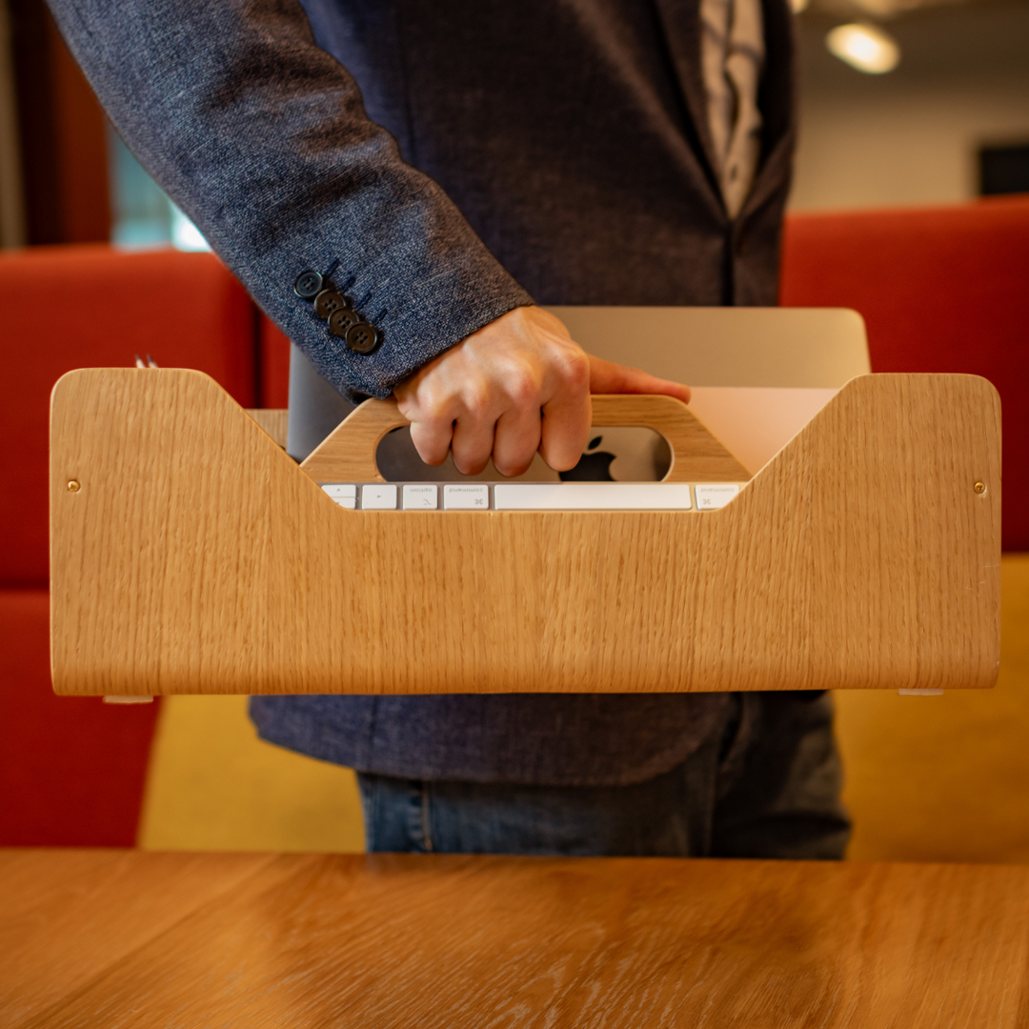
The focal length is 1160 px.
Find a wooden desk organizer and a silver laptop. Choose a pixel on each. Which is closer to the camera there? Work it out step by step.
Wooden desk organizer: pixel (518, 584), depth: about 52.7 cm
Silver laptop: pixel (666, 344), depth: about 60.6 cm
Compare the depths: 52.7 < 60.6
Answer: wooden desk organizer
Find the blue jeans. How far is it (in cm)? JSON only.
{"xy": [651, 816], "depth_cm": 80.3}
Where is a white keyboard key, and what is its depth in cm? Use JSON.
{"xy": [592, 497], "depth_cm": 53.9}
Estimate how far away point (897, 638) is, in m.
0.536
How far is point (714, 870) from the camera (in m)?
0.724
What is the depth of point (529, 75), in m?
0.747
